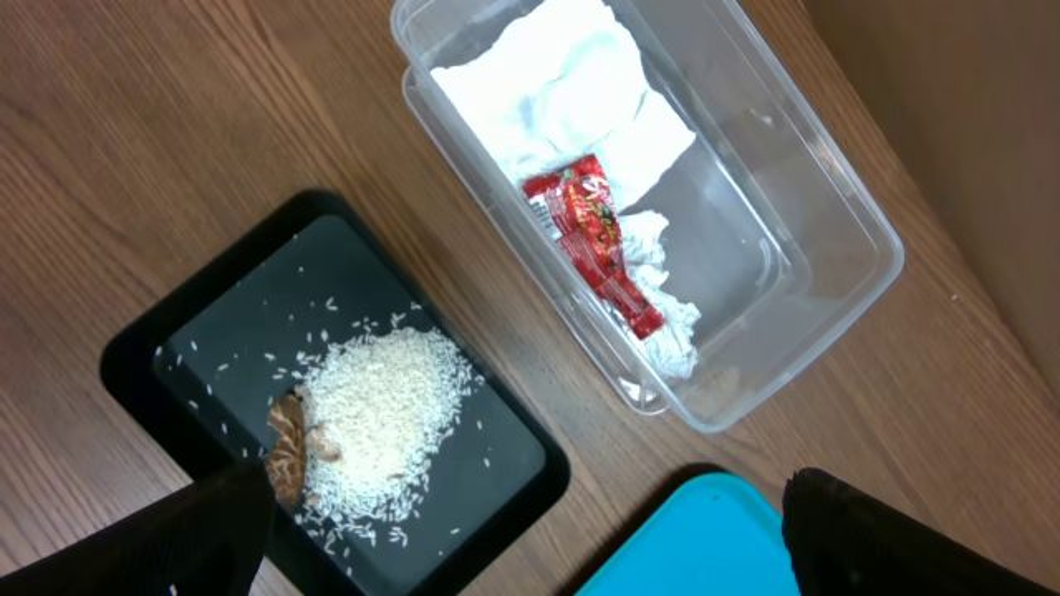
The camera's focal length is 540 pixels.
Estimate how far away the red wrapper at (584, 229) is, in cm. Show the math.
True span ≈ 11.3 cm
Endpoints: (558, 169), (621, 316)
Span in the image = √((621 − 558)² + (316 − 169)²) = 160 px
Depth = focal length × true span / span in the image = 540 × 11.3 / 160 = 38.1 cm
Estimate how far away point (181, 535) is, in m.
0.071
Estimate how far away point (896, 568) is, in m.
0.068
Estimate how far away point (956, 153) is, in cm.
43.0
